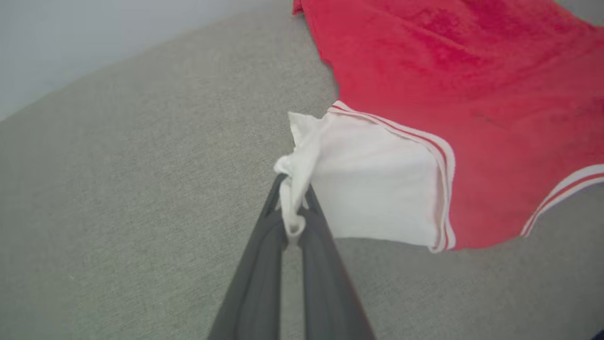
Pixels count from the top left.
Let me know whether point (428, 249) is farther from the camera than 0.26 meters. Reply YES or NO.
NO
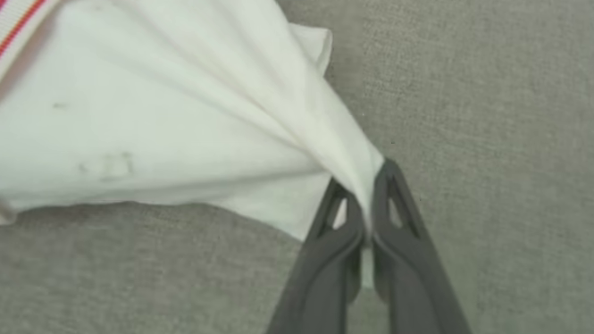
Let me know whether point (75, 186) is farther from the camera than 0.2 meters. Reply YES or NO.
NO
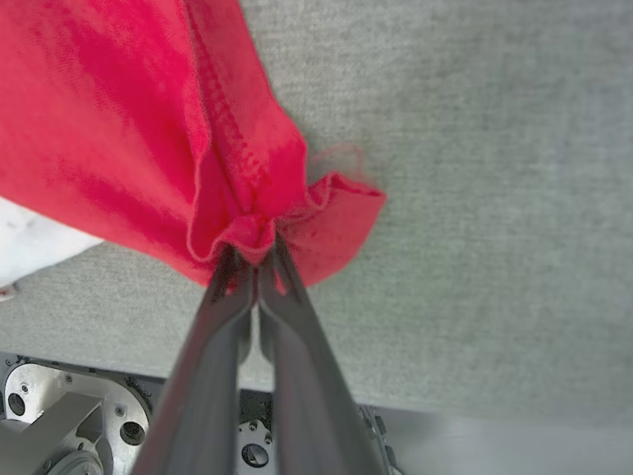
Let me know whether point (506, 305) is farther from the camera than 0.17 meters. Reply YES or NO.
NO
